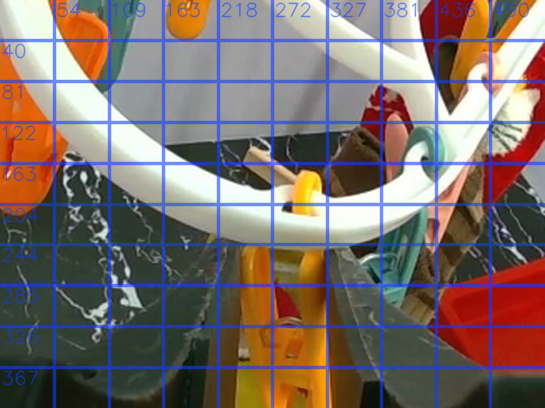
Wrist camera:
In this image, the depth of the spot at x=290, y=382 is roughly 175 mm.
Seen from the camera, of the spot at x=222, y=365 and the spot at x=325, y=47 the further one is the spot at x=325, y=47.
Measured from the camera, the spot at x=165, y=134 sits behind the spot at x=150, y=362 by 649 mm.
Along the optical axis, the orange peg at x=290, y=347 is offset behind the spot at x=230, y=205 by 40 mm.
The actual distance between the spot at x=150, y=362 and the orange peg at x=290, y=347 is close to 92 mm.
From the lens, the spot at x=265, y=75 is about 709 mm away.
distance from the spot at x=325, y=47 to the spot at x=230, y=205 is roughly 66 mm
